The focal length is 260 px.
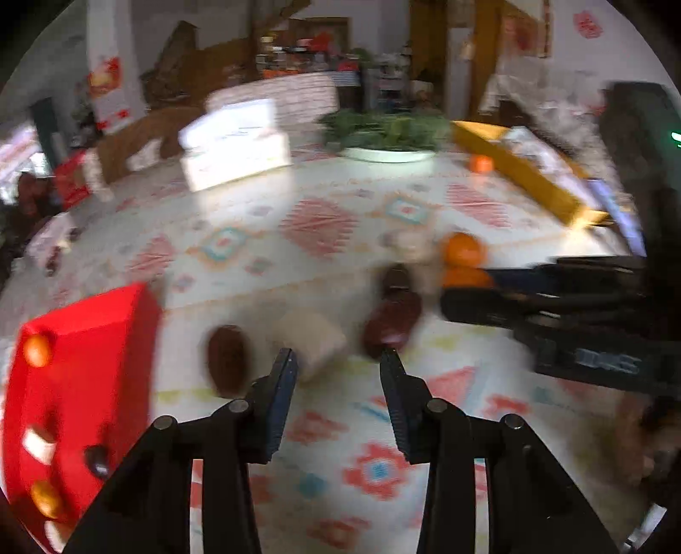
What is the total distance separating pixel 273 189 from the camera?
29.8 centimetres

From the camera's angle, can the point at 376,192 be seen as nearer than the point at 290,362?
No

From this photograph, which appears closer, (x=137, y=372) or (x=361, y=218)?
(x=137, y=372)

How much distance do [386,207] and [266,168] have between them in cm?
18.4

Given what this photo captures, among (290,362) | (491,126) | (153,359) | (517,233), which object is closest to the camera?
(290,362)

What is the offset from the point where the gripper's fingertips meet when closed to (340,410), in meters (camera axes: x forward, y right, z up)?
(0.002, 0.001, -0.032)

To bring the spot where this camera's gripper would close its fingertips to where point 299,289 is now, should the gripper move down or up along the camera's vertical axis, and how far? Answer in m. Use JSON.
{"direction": "up", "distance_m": 0.033}

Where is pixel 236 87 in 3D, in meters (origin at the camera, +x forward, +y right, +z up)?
(0.593, -0.321, 0.621)

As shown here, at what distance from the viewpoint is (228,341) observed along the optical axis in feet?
0.44

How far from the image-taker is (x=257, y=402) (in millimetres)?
78

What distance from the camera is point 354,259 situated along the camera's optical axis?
208mm

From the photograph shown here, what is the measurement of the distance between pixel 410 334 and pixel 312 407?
0.07 metres

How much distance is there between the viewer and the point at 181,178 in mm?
366

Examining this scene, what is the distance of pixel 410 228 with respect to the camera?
23.5 centimetres

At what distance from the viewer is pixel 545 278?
4.58 inches

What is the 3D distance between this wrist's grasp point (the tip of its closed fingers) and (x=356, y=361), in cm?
2.5

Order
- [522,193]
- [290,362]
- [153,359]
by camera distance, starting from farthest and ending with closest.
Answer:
[522,193] > [153,359] > [290,362]

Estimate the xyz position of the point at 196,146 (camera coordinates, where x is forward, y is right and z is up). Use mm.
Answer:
(284, -198, 193)

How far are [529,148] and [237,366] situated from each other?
590 millimetres

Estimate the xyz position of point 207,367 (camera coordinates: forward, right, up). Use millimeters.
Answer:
(130, -75, -45)

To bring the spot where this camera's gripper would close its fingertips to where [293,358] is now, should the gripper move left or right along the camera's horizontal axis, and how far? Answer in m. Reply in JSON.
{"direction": "left", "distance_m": 0.020}

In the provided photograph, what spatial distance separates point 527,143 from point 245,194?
0.53m

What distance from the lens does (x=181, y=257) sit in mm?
224

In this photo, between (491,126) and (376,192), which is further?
(491,126)

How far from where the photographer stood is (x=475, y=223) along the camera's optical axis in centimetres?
24.0

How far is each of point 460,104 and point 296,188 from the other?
9.757 ft

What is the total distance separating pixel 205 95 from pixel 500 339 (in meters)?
3.89
